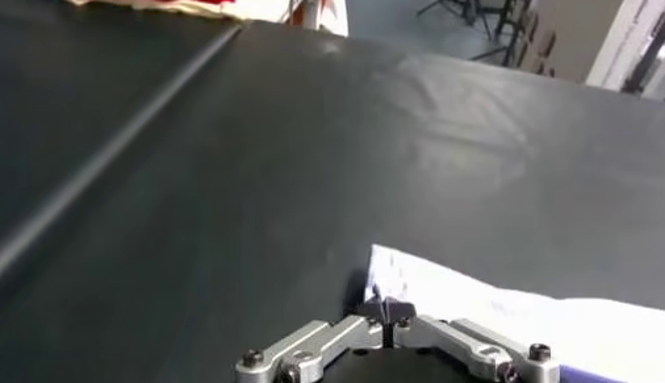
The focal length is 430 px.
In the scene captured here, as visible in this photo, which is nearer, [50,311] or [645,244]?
[50,311]

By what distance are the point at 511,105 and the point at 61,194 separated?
447 mm

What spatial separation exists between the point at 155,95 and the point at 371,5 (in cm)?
305.4

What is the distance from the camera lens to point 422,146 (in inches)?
16.09

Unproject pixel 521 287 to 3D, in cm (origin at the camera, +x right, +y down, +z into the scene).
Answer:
(13.0, 6.6, 28.5)

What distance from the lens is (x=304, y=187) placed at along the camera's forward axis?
13.71 inches

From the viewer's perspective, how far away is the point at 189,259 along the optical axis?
282mm

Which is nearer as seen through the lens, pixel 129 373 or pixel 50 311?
pixel 129 373

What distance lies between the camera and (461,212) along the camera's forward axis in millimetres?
342

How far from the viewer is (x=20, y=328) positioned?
23.7cm

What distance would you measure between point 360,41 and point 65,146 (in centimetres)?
37.1

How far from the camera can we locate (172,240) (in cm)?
29.3

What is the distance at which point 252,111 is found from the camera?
1.400 feet

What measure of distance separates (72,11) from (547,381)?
0.638 m

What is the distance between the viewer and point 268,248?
11.62 inches

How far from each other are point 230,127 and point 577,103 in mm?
415

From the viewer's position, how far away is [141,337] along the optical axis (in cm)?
23.8

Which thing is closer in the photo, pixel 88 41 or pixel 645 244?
pixel 645 244

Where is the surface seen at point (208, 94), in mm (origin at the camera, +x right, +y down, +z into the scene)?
(-123, -97, 444)

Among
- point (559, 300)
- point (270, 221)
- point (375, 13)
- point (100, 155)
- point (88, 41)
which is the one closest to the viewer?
point (559, 300)

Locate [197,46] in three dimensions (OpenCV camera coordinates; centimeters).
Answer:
(-15.6, -16.8, 52.0)

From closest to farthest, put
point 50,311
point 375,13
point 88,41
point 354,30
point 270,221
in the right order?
point 50,311 < point 270,221 < point 88,41 < point 354,30 < point 375,13

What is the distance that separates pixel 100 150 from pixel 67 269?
12.2cm
